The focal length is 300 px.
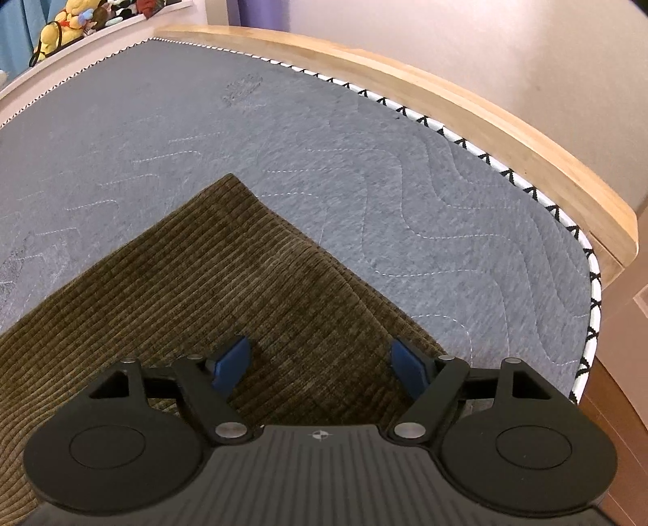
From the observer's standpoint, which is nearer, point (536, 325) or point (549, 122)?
point (536, 325)

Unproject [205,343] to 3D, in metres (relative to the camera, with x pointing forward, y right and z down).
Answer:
(0.147, -0.063, 0.037)

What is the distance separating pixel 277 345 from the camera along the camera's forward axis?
0.467 feet

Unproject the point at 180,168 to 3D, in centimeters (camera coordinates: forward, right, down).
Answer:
(27.7, -15.3, -11.0)

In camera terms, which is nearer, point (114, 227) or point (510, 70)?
point (114, 227)

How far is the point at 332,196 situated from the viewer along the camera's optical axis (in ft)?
0.828

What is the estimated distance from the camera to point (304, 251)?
0.546 ft

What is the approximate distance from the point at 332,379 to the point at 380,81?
1.253ft

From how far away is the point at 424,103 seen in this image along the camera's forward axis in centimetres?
31.9

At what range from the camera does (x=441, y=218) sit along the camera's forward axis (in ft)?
0.789

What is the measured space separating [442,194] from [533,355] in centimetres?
16.3

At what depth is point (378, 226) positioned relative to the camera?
23.4 cm

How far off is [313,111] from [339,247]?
0.718 feet

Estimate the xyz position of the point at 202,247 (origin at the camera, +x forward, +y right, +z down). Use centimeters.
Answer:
(18.2, -7.9, -1.7)

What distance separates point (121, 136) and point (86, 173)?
0.083 m

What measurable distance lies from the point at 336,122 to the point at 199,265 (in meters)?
0.243

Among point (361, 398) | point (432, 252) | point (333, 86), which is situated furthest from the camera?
point (333, 86)

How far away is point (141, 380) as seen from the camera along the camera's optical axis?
0.236ft

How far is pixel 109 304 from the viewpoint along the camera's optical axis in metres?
0.151

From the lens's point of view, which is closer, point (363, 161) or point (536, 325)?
point (536, 325)

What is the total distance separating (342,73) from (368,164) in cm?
21.8

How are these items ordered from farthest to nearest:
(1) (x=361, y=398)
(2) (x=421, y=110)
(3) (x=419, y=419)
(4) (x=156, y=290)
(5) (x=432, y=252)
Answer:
(2) (x=421, y=110), (5) (x=432, y=252), (4) (x=156, y=290), (1) (x=361, y=398), (3) (x=419, y=419)

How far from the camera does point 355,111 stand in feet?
1.121
